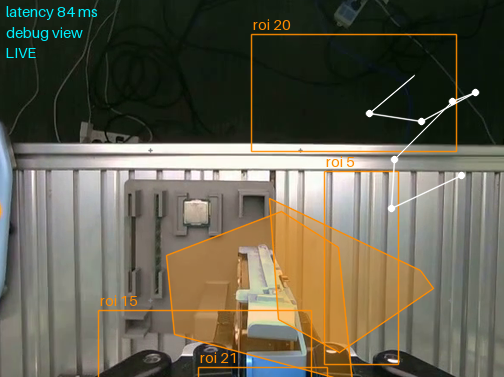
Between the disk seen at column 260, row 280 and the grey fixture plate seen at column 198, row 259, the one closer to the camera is the disk.
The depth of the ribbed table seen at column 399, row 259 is 486 mm.
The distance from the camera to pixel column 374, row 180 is 483 mm.
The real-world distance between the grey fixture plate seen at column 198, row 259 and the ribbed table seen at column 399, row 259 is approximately 286 mm.
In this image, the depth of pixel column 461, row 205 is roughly 487 mm.
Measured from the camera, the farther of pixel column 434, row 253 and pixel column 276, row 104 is pixel column 276, row 104.
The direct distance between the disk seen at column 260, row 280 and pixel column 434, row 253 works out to 414 mm.
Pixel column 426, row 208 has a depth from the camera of 485 mm.
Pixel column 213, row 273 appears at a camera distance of 471 mm.
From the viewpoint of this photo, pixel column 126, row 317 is 435 mm away.
